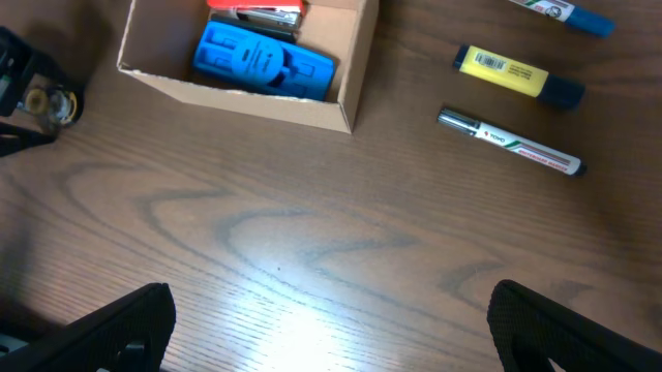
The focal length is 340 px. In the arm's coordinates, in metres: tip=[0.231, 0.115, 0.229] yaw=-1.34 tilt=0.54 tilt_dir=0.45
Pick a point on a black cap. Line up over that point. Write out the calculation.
Black cap: pixel (562, 93)
Going straight down, the gripper lands at: (361, 244)
Offset right in the picture ≈ 0.183 m
Offset up in the picture ≈ 0.139 m
Picture right, in the arm's axes = (cos(yaw), sin(yaw)) = (cos(-1.34), sin(-1.34)) = (0.229, -0.973)
Picture up, in the arm's axes = (-sin(yaw), cos(yaw)) = (0.973, 0.229)
Move = offset right × picture right + offset up × picture up = 0.183 × (0.229, -0.973) + 0.139 × (0.973, 0.229) = (0.177, -0.146) m
Target = tip + move = (0.231, 0.115) + (0.177, -0.146) = (0.408, -0.031) m
Distance to move = √(0.177² + (-0.146)²) = 0.229 m
Lined up already (within 0.02 m)? 0.229 ≥ 0.02, so no
